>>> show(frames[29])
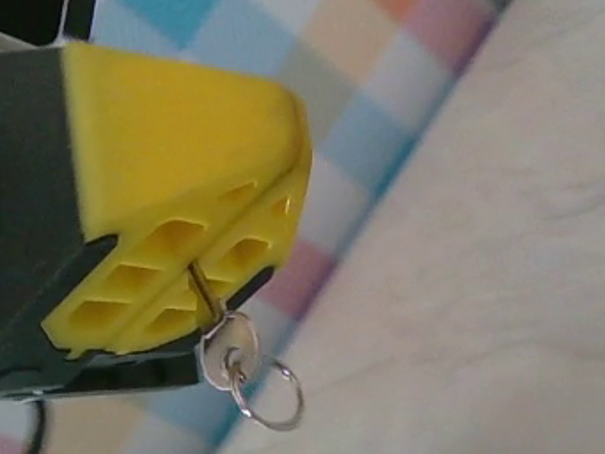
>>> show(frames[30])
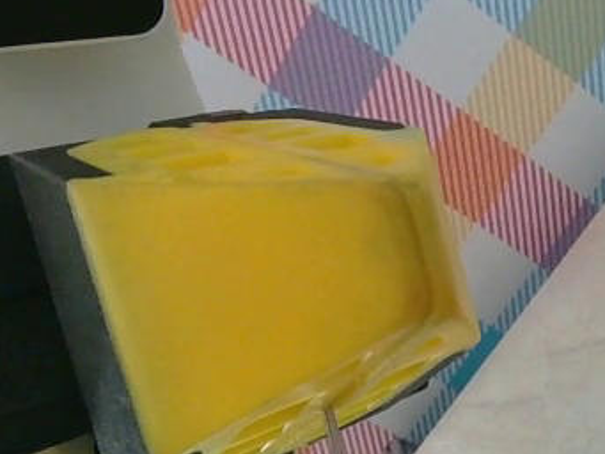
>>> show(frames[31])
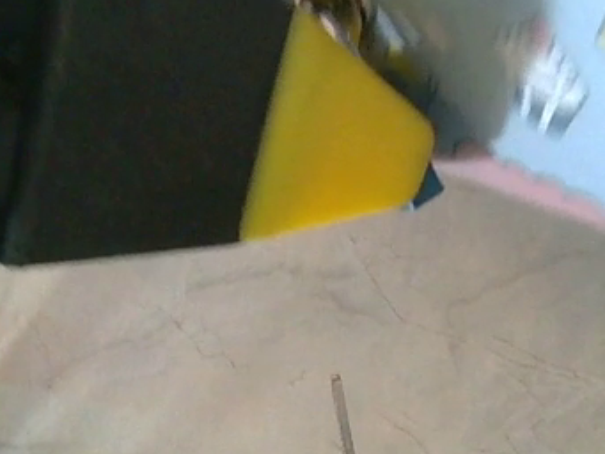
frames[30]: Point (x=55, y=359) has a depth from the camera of five inches.
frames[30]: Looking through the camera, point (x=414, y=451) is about thirty-one inches away.
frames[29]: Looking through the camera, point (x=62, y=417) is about thirty inches away.
